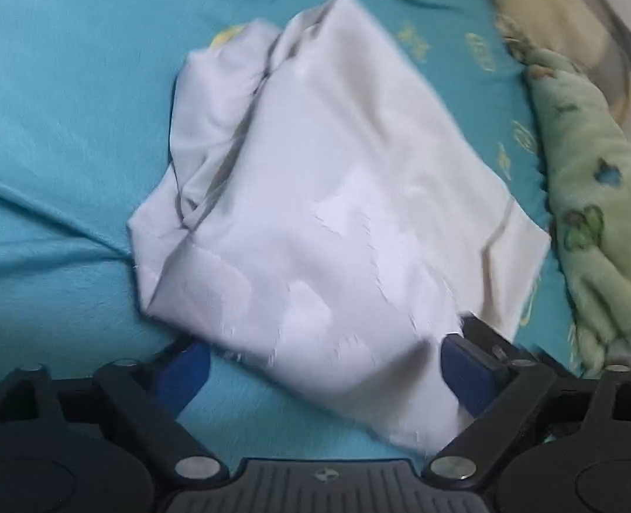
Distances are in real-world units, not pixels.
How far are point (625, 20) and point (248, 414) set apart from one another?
4.627 ft

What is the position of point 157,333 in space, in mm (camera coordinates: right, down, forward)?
(-53, 26, 140)

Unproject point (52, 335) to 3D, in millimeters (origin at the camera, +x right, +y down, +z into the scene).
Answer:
(-82, 26, 117)

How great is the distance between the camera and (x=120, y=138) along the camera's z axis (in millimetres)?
146

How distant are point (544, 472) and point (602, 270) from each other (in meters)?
0.593

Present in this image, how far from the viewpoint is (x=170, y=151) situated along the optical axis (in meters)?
0.160

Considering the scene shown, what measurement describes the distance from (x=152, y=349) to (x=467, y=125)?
366 mm

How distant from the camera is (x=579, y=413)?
0.267ft

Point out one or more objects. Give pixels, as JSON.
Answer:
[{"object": "shirt", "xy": [324, 191]}]

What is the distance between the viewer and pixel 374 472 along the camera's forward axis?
0.203 ft

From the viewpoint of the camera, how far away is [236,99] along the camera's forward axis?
0.172m

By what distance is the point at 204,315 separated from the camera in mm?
132

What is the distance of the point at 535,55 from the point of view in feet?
2.423

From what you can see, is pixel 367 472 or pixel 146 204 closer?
pixel 367 472

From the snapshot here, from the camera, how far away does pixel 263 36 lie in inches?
7.86

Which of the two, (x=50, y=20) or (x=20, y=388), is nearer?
(x=20, y=388)

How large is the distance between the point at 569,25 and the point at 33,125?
1044mm

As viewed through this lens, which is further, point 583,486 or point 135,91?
point 135,91
